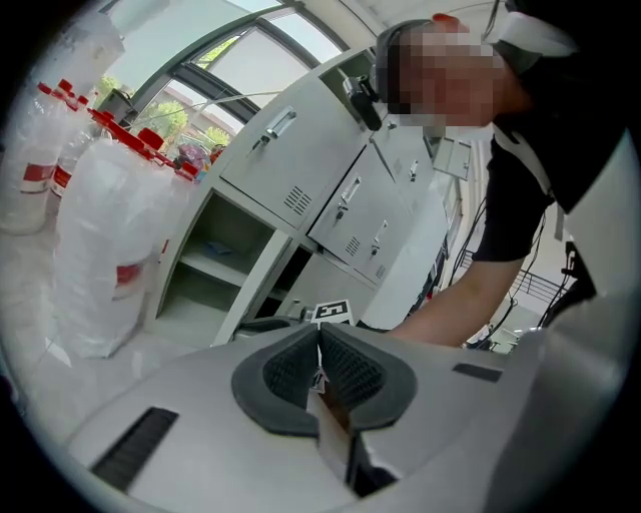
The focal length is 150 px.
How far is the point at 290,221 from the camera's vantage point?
44.4 centimetres

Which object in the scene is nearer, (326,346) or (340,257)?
(326,346)

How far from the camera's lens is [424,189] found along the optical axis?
2.699 ft

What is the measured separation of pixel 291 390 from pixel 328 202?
491mm

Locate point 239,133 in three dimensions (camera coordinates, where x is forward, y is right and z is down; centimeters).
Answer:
(29.5, -20.1, -30.3)

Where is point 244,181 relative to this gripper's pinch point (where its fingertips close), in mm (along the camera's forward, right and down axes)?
(231, -199, -237)

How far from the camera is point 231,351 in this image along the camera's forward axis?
0.065 meters

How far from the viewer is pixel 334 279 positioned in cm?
57.4

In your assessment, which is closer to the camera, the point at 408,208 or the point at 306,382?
the point at 306,382

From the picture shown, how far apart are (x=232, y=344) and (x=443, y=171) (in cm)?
132.8

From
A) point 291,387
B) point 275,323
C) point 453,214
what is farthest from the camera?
point 453,214

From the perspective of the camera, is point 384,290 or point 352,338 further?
point 384,290

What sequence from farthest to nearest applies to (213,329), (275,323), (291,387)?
(213,329) → (275,323) → (291,387)

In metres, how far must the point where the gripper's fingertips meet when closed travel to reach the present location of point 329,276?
0.426

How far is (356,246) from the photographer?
0.613 m

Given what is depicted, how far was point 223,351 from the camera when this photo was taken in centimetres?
6.4

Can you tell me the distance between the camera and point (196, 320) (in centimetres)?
45.6

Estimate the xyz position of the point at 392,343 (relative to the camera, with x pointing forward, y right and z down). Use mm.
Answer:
(74, 42, 52)

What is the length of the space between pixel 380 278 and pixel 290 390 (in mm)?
814

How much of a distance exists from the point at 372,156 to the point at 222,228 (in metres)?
0.743

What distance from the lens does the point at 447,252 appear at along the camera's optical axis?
13.310 ft

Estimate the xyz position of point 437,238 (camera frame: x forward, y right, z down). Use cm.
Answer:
(103.9, 95.1, -11.9)

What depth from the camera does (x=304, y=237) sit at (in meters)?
0.485

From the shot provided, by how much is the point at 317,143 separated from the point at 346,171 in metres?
0.139

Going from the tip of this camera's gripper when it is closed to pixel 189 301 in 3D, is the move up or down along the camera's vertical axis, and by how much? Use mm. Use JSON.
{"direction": "down", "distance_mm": 142}

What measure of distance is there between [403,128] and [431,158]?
0.575m

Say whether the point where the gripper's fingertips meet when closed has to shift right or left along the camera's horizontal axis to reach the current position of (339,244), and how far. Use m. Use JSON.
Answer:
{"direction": "right", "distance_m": 0.064}
